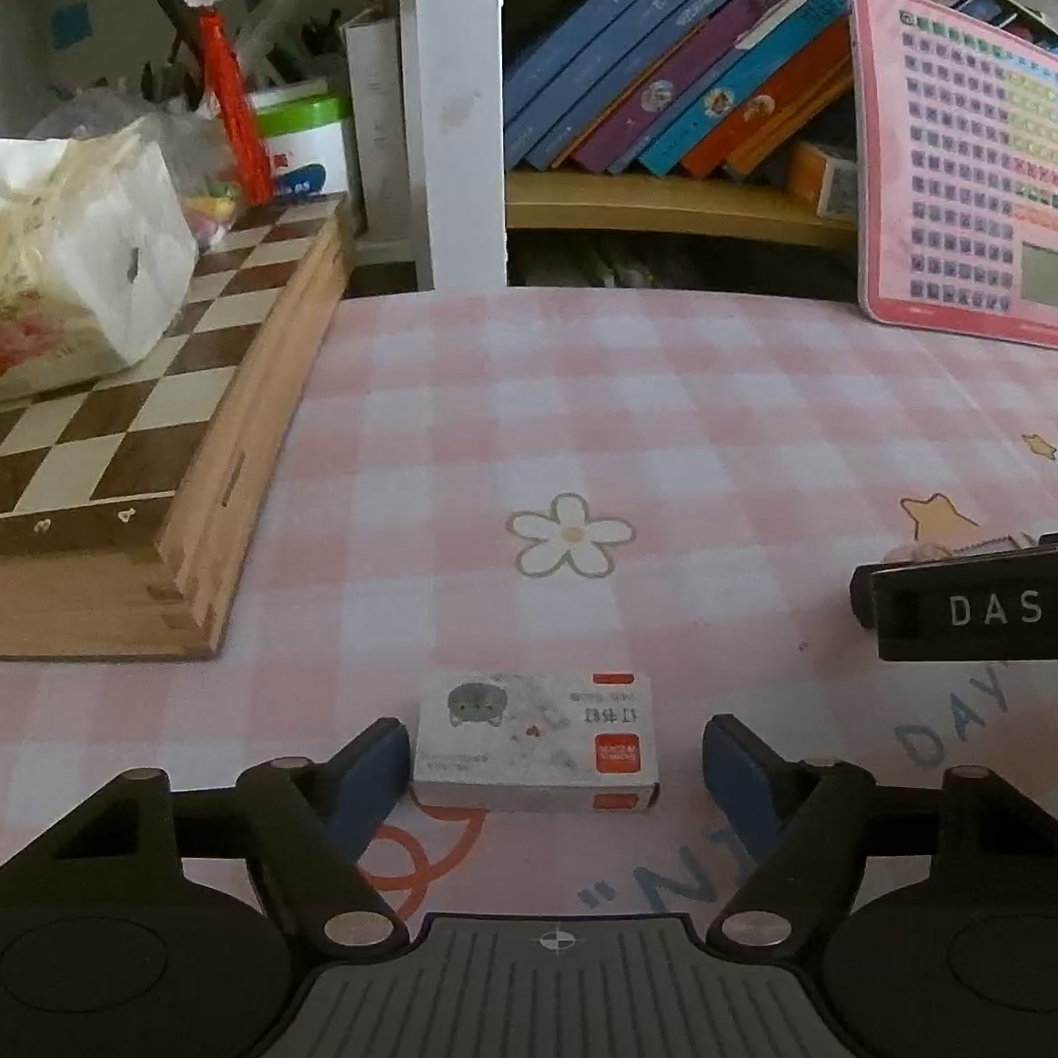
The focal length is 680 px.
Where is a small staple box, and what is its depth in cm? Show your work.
Pixel: (537, 741)
Opposite edges: (415, 736), (655, 741)
Size in pixels = √((655 - 415)² + (741 - 736)²) = 240 px
Physical size ≈ 5.6 cm
Depth = focal length × physical size / size in pixels = 680 × 5.6 / 240 = 15.9 cm
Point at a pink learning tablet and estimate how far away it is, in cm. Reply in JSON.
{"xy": [1023, 185], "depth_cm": 30.3}
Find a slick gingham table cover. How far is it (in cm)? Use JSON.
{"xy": [650, 412], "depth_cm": 26.4}
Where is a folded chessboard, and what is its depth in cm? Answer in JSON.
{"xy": [105, 448], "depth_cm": 16.7}
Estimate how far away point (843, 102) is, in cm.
33.1
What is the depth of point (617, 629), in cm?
19.1
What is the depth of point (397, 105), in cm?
31.9
